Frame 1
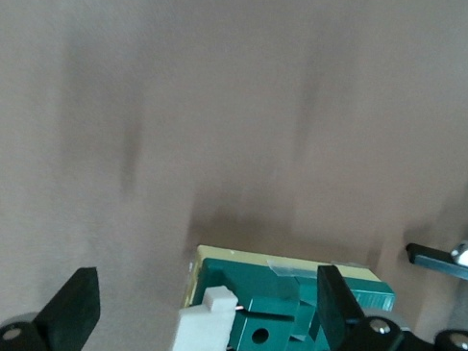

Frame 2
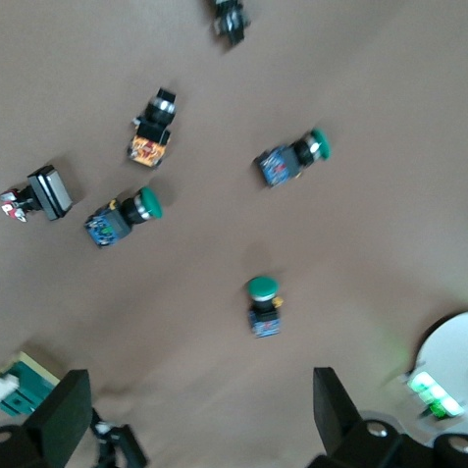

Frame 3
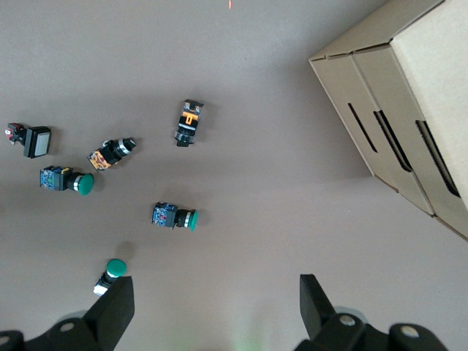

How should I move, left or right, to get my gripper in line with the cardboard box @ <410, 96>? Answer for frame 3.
The answer is right.
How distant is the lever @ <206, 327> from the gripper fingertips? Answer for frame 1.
It's 0.033m.
